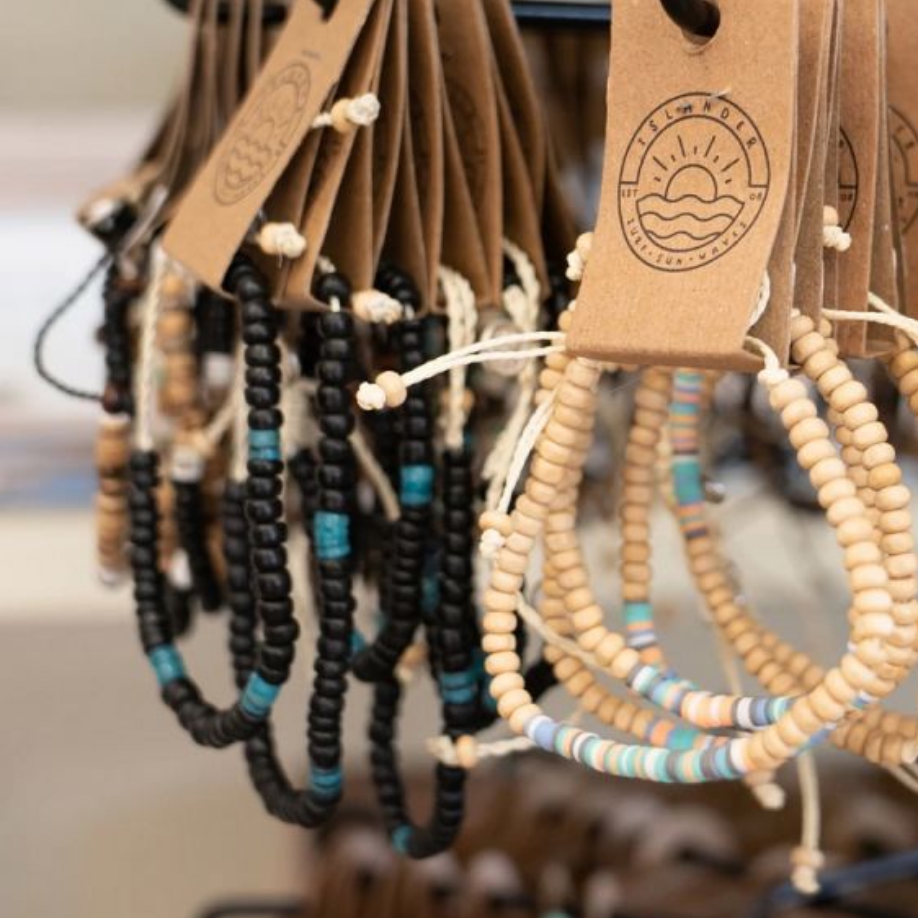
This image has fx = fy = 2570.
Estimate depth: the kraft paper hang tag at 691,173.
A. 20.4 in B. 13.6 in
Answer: B
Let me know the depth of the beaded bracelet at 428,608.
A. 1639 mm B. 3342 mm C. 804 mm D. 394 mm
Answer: D
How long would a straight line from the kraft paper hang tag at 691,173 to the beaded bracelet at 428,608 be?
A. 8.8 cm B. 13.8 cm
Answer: A
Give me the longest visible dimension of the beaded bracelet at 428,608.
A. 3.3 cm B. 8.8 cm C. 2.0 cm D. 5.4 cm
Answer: B
